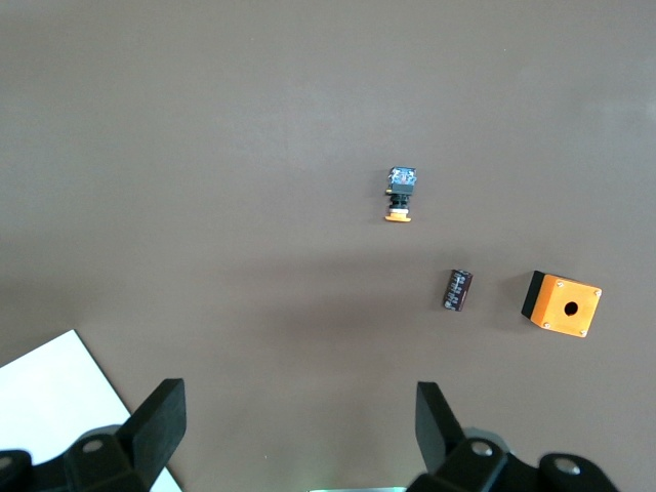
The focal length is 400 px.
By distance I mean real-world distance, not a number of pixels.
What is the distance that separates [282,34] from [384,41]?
15.1cm

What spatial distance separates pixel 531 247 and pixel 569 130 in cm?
18.7

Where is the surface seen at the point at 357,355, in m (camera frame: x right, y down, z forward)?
(0.044, 0.179, 0.658)

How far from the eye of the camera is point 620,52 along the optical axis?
0.58m

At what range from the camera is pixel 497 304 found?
64.6cm

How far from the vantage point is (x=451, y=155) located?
1.992ft

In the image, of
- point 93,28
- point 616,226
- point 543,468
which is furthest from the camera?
point 616,226

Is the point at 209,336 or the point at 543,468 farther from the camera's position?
the point at 209,336

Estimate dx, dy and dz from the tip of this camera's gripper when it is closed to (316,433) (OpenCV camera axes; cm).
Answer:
(-1.4, 26.0, 51.7)

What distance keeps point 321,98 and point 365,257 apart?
0.25 m

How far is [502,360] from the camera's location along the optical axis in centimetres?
66.2

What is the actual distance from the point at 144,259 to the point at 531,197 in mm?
620

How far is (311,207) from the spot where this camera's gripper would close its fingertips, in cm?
47.1

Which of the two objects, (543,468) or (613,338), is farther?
(613,338)

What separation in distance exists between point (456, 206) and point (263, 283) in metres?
0.33

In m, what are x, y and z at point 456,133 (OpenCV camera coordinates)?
(0.192, -0.173, 0.602)

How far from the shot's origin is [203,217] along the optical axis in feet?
2.03

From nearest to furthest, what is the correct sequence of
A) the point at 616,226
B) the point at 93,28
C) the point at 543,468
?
1. the point at 543,468
2. the point at 93,28
3. the point at 616,226

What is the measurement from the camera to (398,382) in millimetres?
667

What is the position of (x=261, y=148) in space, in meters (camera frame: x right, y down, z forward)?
(-0.104, -0.151, 0.603)

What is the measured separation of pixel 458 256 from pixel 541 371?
25.0cm

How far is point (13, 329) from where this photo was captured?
0.65 meters

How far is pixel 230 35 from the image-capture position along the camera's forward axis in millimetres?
576

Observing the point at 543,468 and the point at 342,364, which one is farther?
the point at 342,364

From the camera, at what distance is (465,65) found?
1.921 ft

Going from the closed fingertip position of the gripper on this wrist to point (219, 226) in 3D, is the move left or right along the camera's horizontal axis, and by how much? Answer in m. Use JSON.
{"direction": "left", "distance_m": 0.163}

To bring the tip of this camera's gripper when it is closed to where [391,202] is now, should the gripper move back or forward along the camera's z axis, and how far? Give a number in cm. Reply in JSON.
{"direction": "forward", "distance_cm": 45.4}
